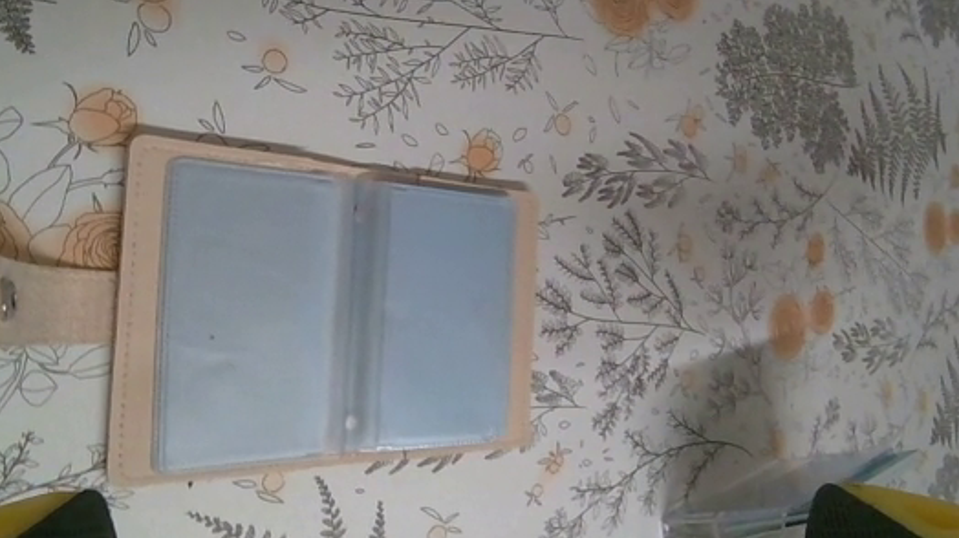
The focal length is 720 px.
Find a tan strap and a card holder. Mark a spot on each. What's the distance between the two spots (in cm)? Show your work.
Tan strap: at (39, 304), depth ≈ 19.1 cm
Card holder: at (319, 313), depth ≈ 23.9 cm
Offset across the image ≈ 6.7 cm
Depth offset = 23.9 − 19.1 = 4.8 cm
Distance = √(offset across the image² + depth offset²) = √(6.7² + 4.8²) = 8.2 cm
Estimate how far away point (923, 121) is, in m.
0.525
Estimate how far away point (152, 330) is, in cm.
21.2
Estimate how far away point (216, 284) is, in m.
0.221
